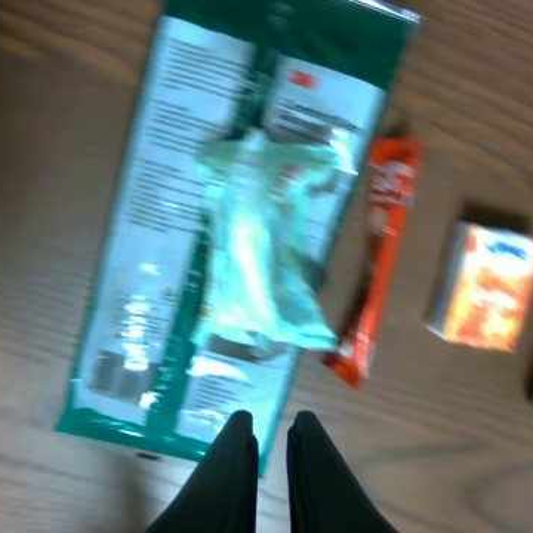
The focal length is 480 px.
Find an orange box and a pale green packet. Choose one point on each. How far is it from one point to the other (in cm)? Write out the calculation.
Orange box: at (495, 264), depth: about 29.0 cm
Pale green packet: at (156, 393), depth: about 30.1 cm
Difference across the image: about 22.3 cm
Depth difference = 30.1 - 29.0 = 1.1 cm
Distance = sqrt(difference across the image^2 + depth difference^2) = sqrt(22.3^2 + 1.1^2) = 22.3 cm
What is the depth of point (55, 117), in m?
0.276
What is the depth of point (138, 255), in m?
0.282
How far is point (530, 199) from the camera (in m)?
0.316
